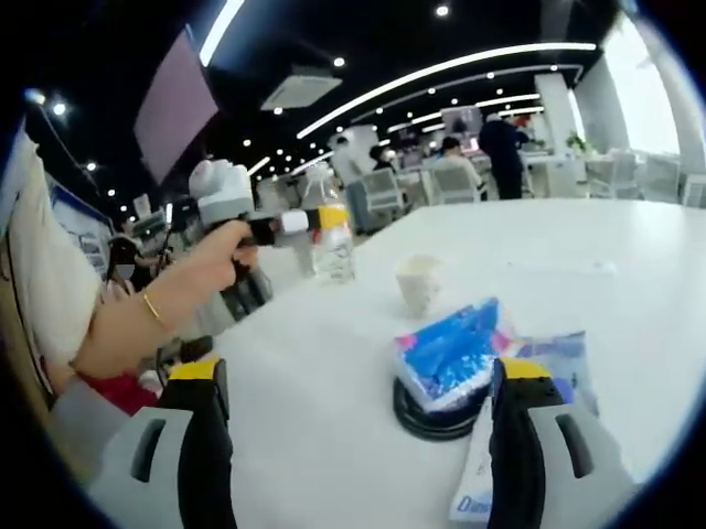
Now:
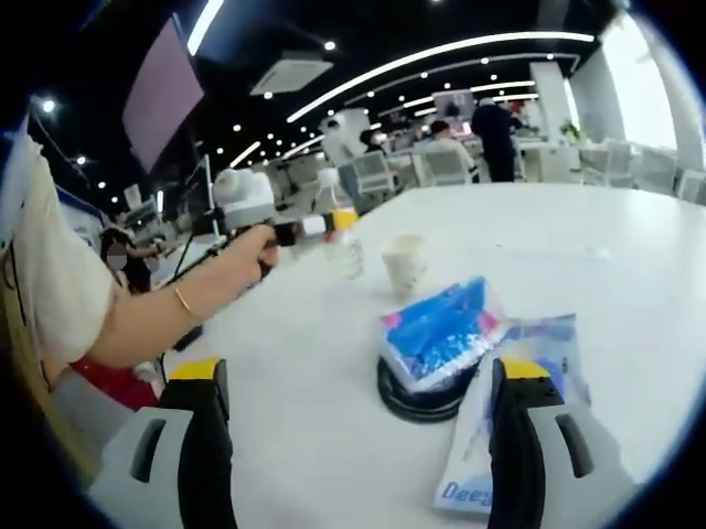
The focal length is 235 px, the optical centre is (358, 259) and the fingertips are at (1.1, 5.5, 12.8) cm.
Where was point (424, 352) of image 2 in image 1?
[439, 372]
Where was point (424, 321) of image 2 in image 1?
[439, 342]
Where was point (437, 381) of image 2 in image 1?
[452, 401]
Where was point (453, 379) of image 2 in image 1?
[468, 399]
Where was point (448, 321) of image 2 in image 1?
[462, 342]
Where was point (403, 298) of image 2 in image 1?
[417, 319]
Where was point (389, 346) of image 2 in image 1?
[407, 367]
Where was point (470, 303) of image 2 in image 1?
[484, 324]
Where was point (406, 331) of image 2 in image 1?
[422, 352]
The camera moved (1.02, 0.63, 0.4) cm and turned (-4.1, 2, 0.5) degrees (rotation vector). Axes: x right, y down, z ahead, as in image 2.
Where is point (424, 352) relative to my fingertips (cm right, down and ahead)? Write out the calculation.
In image 1: (439, 372)
Lens distortion: too large to triangulate
Depth ≈ 20.0 cm
Right of the camera ≈ 6.1 cm
Down from the camera ≈ 8.6 cm
From the fingertips = (right, down, depth) - fingertips = (6.1, 8.6, 20.0) - (1.1, 5.5, 12.8) = (5.0, 3.1, 7.2) cm
Between the fingers? no
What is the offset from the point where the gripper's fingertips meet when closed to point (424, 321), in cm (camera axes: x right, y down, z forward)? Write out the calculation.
In image 1: (439, 342)
Lens distortion: small
Corrected for the turn = (439, 342) rotated by (4.1, -2, -0.5) degrees = (429, 322)
Disparity in x = 429 - 424 = 5 px, too small to triangulate
Depth ≈ 21.4 cm
Right of the camera ≈ 6.4 cm
Down from the camera ≈ 5.9 cm
From the fingertips = (right, down, depth) - fingertips = (6.4, 5.9, 21.4) - (1.1, 5.5, 12.8) = (5.3, 0.4, 8.6) cm
Between the fingers? no
